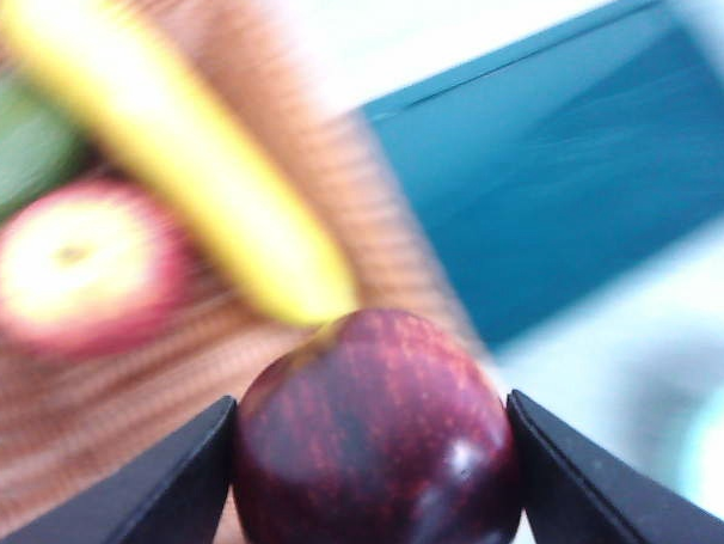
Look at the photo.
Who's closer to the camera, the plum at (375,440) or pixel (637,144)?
The plum at (375,440).
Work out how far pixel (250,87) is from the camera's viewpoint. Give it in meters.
Around 0.264 m.
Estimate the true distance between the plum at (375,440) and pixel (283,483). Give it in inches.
Around 0.7 in.
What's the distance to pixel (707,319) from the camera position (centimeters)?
Around 32.1 cm.
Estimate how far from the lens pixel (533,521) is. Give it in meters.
Around 0.105 m.
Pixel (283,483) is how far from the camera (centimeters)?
Around 9.9 cm.
